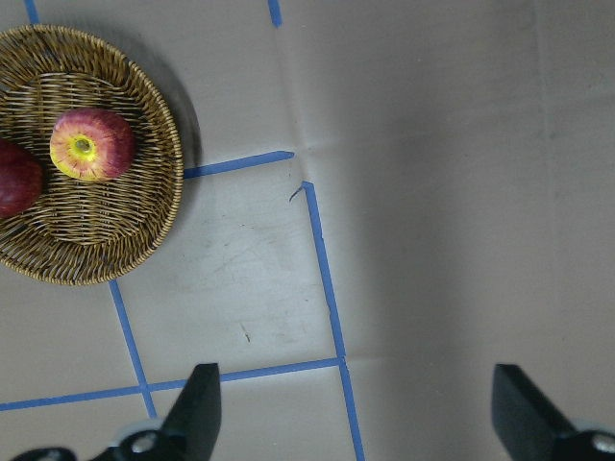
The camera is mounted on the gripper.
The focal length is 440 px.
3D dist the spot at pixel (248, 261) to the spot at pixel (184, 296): 3.3in
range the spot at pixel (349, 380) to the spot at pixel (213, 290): 7.2in
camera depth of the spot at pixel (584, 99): 16.6in
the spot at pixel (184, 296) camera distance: 19.4in
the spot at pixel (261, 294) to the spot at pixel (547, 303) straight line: 11.9in
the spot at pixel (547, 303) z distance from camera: 18.4in
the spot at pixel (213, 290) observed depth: 19.2in
